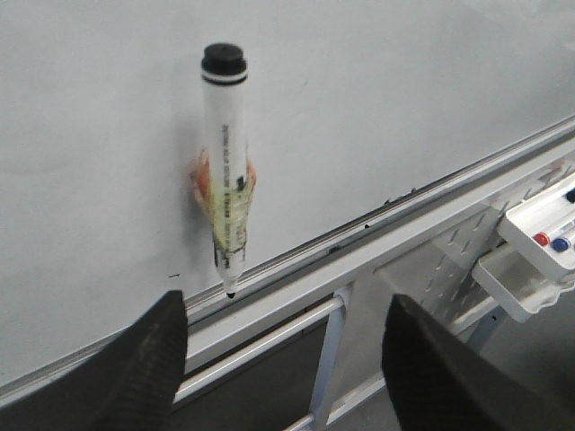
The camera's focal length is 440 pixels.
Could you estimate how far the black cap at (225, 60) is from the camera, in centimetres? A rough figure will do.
Maybe 14 cm.

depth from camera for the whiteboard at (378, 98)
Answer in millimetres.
It's 234 mm away.

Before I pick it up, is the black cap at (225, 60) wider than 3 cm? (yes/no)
no

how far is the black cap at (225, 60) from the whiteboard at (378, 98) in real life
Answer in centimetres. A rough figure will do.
It's about 11 cm.

